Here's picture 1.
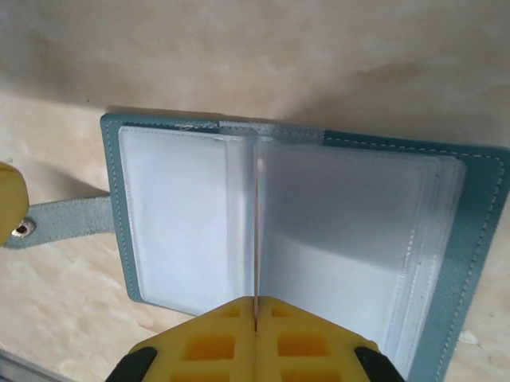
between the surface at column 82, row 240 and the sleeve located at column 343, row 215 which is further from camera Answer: the surface at column 82, row 240
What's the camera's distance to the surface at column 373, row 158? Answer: roughly 112 millimeters
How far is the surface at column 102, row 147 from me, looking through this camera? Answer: roughly 151 millimeters
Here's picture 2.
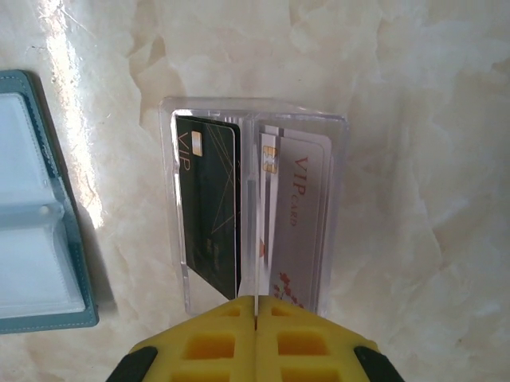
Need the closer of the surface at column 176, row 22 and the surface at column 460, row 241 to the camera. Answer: the surface at column 176, row 22
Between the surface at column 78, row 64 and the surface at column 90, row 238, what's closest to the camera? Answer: the surface at column 78, row 64
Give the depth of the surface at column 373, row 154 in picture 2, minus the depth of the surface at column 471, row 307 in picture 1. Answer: 53 millimeters
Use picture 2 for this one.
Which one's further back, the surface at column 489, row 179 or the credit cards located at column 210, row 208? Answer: the surface at column 489, row 179
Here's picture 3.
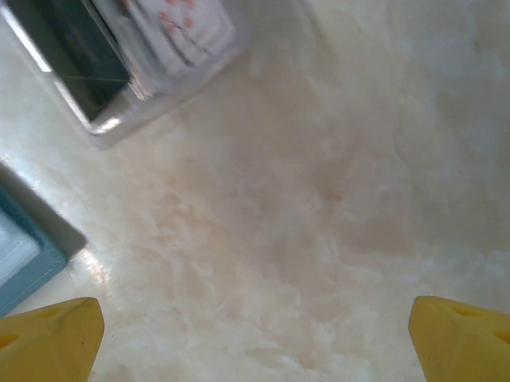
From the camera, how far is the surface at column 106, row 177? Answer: roughly 163 millimeters
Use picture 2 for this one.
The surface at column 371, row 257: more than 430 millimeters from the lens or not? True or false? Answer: false
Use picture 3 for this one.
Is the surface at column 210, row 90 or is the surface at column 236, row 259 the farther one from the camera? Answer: the surface at column 236, row 259
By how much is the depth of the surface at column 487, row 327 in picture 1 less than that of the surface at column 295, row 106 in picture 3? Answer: 46 millimeters
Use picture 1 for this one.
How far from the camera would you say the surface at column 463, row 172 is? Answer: roughly 105 millimeters
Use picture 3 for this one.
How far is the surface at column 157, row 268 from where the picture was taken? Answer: roughly 179 millimeters
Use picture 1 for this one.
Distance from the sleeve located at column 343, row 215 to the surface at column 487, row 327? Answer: roughly 74 millimeters
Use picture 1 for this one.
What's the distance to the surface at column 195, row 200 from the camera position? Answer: roughly 135 millimeters
